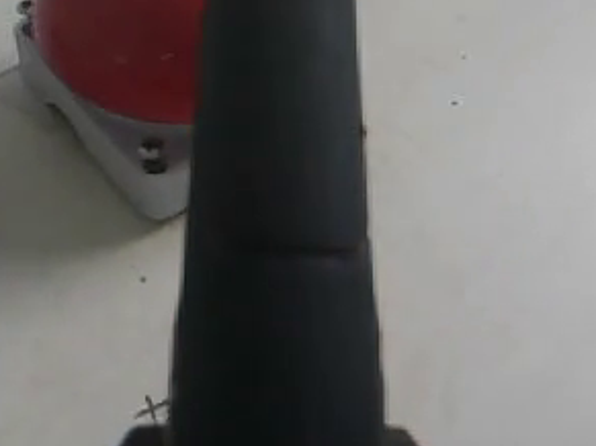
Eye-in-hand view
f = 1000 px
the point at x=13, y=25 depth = 36.7 cm
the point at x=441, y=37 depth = 38.8 cm
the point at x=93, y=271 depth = 31.3 cm
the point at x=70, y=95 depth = 31.6 cm
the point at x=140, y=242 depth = 32.0 cm
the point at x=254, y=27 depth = 10.2 cm
